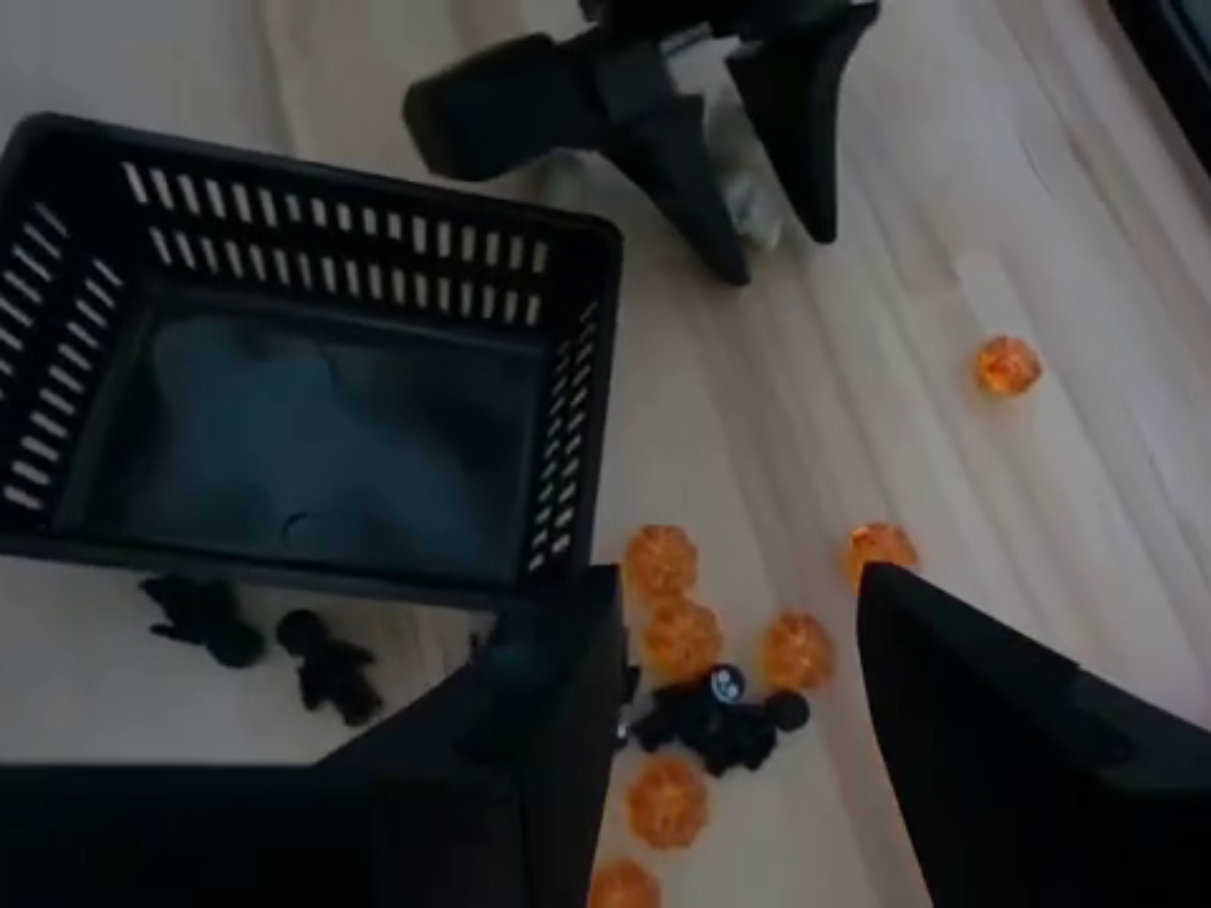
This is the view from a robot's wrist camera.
What does the orange pumpkin bead seen at (798, 654) measure across (cm)? Answer: 2.2 cm
Please estimate how far the basket seen at (256, 379) lies from the orange pumpkin bead seen at (798, 654). Measure in cm. Answer: 18.4 cm
